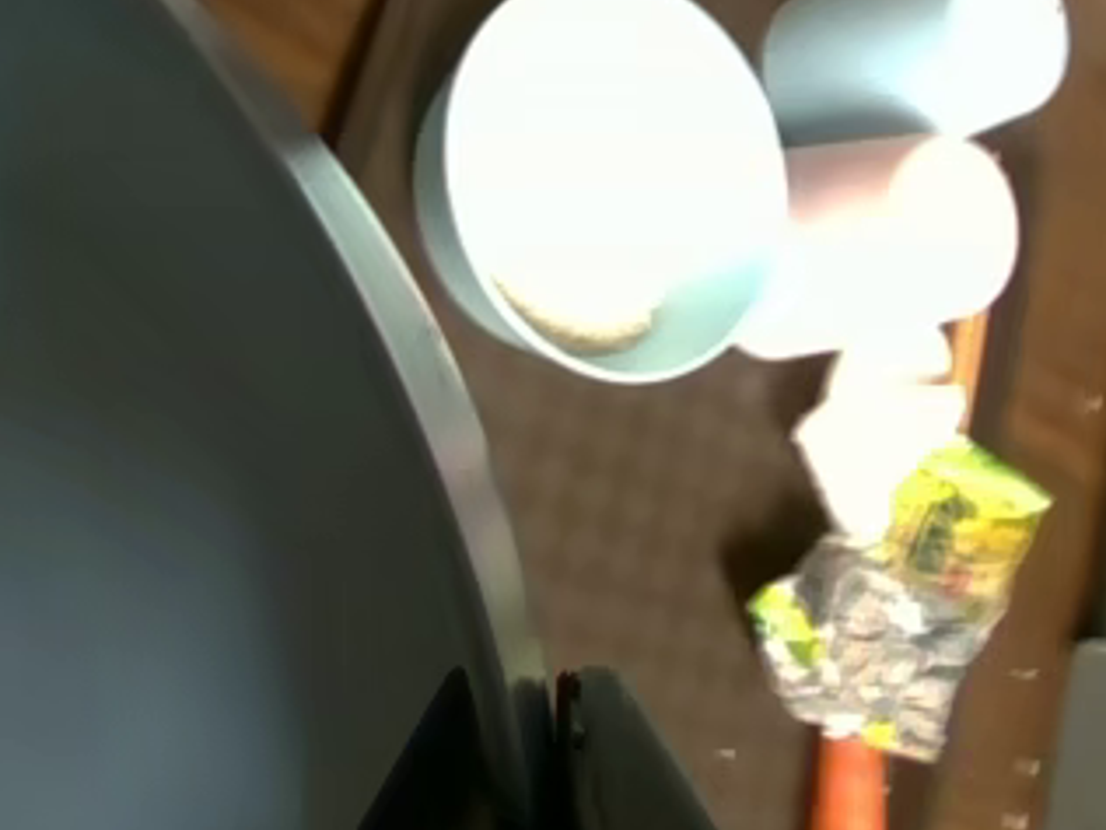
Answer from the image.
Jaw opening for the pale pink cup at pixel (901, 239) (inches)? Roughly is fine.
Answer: 3 inches
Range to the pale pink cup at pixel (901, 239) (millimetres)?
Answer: 337 millimetres
